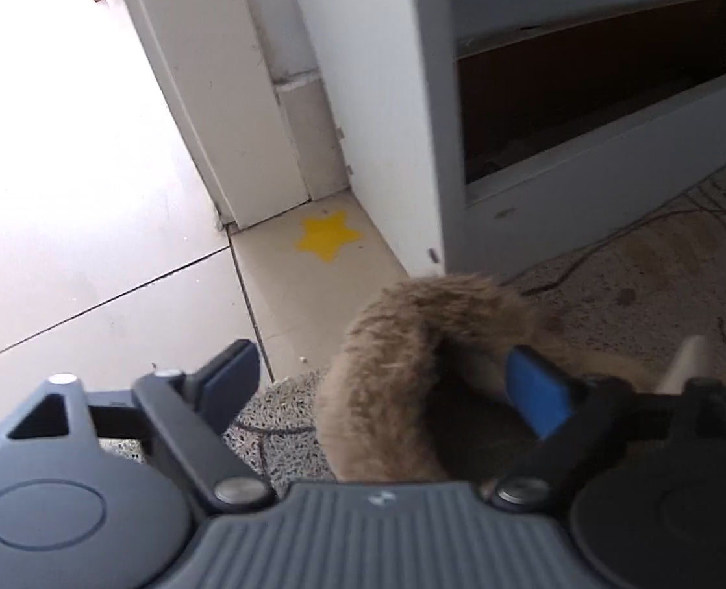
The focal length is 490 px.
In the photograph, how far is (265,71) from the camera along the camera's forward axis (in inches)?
10.68

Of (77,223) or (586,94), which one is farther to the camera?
(77,223)

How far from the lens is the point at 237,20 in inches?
9.45

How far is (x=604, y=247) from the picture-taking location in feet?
0.889

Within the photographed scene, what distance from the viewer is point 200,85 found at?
0.857 feet

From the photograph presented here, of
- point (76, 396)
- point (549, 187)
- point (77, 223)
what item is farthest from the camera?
point (77, 223)

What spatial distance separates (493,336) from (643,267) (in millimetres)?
167

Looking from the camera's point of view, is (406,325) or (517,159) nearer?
(406,325)

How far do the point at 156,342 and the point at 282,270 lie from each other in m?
0.099

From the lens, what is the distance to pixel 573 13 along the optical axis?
314mm

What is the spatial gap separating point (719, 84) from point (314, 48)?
267 mm

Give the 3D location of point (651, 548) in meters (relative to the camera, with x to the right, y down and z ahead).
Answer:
(0.036, 0.034, 0.047)

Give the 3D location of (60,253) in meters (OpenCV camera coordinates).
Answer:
(-0.279, -0.029, 0.383)

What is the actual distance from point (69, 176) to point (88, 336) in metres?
0.263

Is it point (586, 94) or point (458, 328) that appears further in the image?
point (586, 94)

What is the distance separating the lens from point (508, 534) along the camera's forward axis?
5.5 centimetres

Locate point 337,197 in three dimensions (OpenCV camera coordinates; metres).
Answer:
(-0.019, -0.072, 0.354)

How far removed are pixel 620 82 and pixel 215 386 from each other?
413 mm

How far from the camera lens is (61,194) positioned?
450mm

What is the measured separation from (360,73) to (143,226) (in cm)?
25.8

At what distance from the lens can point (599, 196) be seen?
0.245 meters

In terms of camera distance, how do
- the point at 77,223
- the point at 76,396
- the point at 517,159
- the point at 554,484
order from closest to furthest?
the point at 554,484 → the point at 76,396 → the point at 517,159 → the point at 77,223

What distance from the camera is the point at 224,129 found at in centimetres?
28.9
